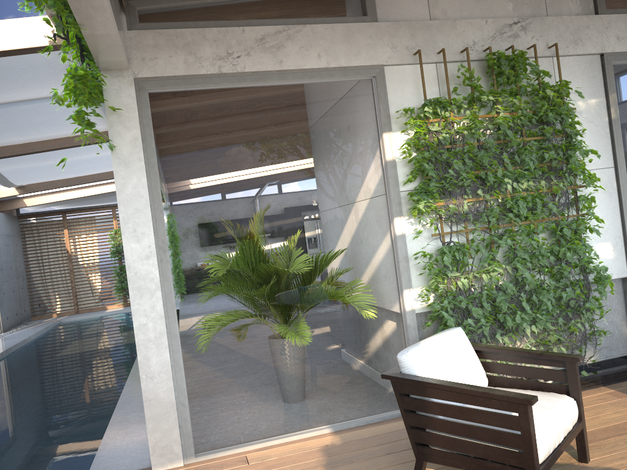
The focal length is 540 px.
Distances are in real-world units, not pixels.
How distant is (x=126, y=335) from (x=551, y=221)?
8856 mm

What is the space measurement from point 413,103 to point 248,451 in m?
2.84

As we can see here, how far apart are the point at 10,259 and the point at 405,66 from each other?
545 inches

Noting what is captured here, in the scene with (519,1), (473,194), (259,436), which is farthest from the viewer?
(519,1)

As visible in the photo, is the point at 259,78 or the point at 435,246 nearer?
the point at 259,78

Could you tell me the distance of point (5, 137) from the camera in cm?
775

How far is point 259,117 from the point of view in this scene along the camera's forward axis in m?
3.93

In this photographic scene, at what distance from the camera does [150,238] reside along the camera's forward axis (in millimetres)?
3673

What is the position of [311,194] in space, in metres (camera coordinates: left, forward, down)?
(0.01, 4.01, -0.30)

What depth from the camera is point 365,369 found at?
13.3 feet

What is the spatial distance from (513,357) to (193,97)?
107 inches

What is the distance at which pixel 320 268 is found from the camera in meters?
4.00

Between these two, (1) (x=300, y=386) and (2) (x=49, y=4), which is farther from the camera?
(1) (x=300, y=386)

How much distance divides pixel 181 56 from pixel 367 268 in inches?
79.3

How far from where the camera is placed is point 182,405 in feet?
12.2

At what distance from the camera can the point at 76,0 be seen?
261 centimetres

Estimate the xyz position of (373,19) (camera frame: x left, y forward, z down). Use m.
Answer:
(-0.46, 4.12, -1.63)

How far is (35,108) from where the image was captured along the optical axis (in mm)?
7075

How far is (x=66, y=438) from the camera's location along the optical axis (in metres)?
4.86

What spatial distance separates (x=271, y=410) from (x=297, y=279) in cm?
96

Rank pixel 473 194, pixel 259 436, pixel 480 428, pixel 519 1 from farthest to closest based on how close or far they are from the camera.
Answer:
pixel 519 1
pixel 473 194
pixel 259 436
pixel 480 428

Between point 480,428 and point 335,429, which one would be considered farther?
point 335,429

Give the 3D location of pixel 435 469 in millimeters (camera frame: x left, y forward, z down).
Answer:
(-705, 3150, 1362)
